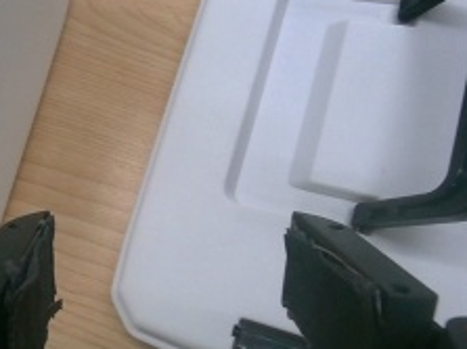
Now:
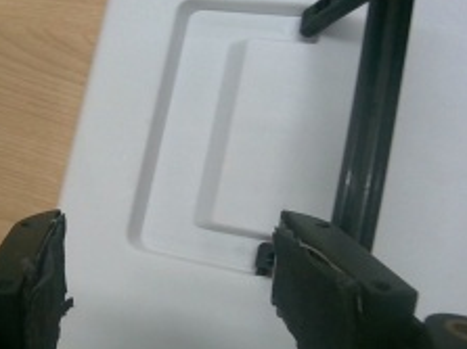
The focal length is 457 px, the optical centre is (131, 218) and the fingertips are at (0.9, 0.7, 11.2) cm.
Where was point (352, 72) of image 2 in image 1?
[460, 54]
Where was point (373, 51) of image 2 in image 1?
out of view
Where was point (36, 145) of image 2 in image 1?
[123, 111]
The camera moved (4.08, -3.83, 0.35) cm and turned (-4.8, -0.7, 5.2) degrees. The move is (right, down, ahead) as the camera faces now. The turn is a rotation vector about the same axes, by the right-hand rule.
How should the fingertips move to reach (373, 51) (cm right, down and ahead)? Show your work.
Same point in image 1: out of view, so can't triangulate
Depth by eye ≈ 13.7 cm
Right of the camera = (x − centre x) × depth ÷ focal length = (373 − 131) × 13.7 ÷ 457 = 7.3 cm
Down from the camera = (y − centre y) × depth ÷ focal length = (51 − 218) × 13.7 ÷ 457 = -5.0 cm
Offset = (right, down, depth) − fingertips = (7.3, -5.0, 13.7) − (0.9, 0.7, 11.2) = (6.4, -5.7, 2.5) cm
Would closing now pinch that exact spot? no
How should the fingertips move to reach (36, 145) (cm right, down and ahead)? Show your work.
Same point in image 1: (123, 111)
Lens distortion: small
With the camera's turn undone = (123, 111) rotated by (4.8, 0.7, -5.2) degrees = (117, 71)
Disparity in x = 117 − 36 = 81 px
Pixels from centre = 117 − 131 = -14 px
Depth = (focal length × move right − pixels from centre × move ahead) ÷ disparity = (457 × 4.08 − (-14) × 0.35) ÷ 81 = (1864.56 − (-4.9)) ÷ 81 = 1869.46 ÷ 81 = 23.1 cm
Right of the camera = (x − centre x) × depth ÷ focal length = (36 − 131) × 23.1 ÷ 457 = -4.8 cm
Down from the camera = (y − centre y) × depth ÷ focal length = (145 − 218) × 23.1 ÷ 457 = -3.7 cm
Offset = (right, down, depth) − fingertips = (-4.8, -3.7, 23.1) − (0.9, 0.7, 11.2) = (-5.7, -4.4, 11.9) cm
Would closing now pinch that exact spot? no
